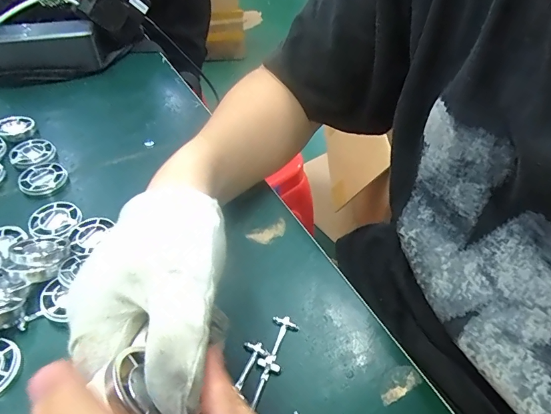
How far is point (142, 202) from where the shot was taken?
0.227m

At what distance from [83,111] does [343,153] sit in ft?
2.301

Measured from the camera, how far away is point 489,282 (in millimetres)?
302

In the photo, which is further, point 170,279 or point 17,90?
point 17,90

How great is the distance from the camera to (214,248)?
19.3 centimetres

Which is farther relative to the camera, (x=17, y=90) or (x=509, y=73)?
(x=17, y=90)

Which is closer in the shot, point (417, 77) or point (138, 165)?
point (417, 77)

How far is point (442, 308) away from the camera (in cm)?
32.0

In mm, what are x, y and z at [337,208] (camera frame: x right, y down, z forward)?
(162, 4, 1025)

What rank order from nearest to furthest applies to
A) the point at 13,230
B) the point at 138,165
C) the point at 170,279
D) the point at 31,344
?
1. the point at 170,279
2. the point at 31,344
3. the point at 13,230
4. the point at 138,165

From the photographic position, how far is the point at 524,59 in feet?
0.719

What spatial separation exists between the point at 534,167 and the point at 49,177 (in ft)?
1.251

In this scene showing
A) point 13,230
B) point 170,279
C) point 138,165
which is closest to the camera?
point 170,279

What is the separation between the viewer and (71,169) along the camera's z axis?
1.224 ft

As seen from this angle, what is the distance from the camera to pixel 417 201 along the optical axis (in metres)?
0.340

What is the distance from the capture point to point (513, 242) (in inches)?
11.10

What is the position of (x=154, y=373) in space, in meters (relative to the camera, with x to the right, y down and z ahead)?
(-0.045, 0.062, 0.146)

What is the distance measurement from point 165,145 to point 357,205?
2.319 ft

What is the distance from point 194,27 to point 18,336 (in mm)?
908

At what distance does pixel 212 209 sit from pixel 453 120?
172 mm

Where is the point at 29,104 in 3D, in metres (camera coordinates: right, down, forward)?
(-0.295, -0.123, 0.466)

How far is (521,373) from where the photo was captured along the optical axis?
279 mm

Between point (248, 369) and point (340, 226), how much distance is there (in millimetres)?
824
